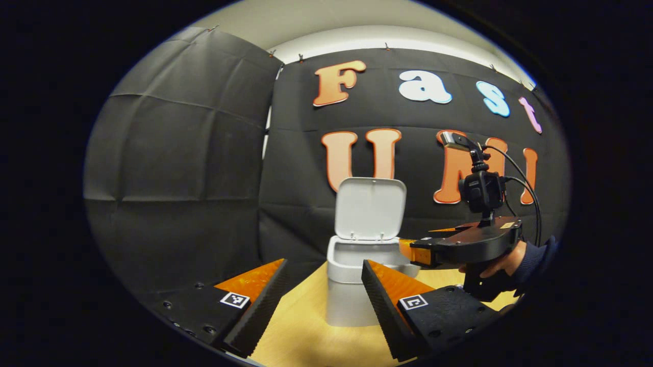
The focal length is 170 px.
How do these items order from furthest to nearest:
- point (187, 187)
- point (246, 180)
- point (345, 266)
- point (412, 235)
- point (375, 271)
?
point (246, 180), point (412, 235), point (187, 187), point (345, 266), point (375, 271)

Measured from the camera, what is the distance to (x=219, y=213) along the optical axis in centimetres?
57.8

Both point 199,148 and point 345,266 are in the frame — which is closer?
point 345,266

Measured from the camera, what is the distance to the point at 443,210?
1.791 ft

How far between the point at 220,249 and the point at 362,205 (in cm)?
62.8

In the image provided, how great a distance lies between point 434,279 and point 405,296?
784mm

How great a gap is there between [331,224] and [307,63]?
3.964ft

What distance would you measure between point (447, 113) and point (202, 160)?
1.06 metres

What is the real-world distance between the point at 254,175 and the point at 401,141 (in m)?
0.71

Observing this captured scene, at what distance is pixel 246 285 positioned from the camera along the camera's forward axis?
8.5 centimetres

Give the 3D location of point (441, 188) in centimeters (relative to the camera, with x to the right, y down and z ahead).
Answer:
(46.8, 1.1, 54.2)

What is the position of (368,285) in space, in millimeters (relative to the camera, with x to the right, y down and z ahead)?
(36, 96, 112)

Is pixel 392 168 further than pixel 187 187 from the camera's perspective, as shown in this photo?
Yes

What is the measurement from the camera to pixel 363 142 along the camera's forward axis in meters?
0.69

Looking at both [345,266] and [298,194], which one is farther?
[298,194]

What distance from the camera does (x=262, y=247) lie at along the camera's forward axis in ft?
2.62

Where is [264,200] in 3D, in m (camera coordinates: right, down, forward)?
(-0.324, 0.087, 0.808)

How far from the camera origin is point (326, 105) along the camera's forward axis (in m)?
0.77

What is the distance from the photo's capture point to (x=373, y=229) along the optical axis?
498 mm

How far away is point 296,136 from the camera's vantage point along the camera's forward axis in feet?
2.66

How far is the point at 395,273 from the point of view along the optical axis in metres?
0.11

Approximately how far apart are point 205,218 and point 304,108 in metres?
0.80

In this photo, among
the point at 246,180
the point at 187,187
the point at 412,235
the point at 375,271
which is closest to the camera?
the point at 375,271
